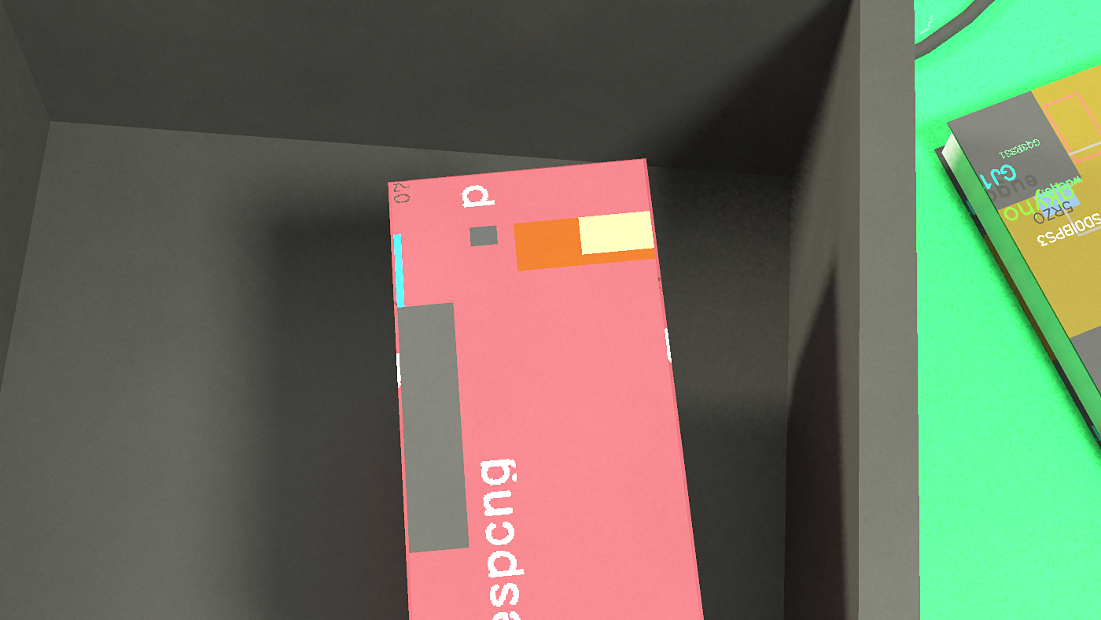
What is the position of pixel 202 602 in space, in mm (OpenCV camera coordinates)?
(-98, 83, 556)

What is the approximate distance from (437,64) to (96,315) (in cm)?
12.8

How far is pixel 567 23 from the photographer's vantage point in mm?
540

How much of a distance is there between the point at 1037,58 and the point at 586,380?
252mm

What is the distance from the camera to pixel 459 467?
453 millimetres

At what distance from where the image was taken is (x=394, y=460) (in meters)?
0.574

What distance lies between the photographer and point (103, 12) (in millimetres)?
551

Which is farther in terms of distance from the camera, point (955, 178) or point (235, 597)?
point (955, 178)

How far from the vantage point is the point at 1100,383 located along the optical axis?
1.887 feet

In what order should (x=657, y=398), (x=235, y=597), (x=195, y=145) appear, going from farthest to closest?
1. (x=195, y=145)
2. (x=235, y=597)
3. (x=657, y=398)

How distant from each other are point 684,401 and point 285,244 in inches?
5.14

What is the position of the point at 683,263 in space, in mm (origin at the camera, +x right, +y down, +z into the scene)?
(41, -14, 603)

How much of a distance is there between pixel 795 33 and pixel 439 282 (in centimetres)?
13.1

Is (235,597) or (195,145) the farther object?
(195,145)

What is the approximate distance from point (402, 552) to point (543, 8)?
160 mm

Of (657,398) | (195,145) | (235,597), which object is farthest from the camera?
(195,145)

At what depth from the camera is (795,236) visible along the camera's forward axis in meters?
0.596

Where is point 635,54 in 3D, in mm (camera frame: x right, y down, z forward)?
(24, -72, 553)

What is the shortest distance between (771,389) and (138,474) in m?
0.188

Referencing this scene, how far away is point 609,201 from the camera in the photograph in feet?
1.594

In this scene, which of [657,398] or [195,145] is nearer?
[657,398]

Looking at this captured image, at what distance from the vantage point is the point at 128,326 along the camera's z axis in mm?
587

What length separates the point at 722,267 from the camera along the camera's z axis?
1.977ft
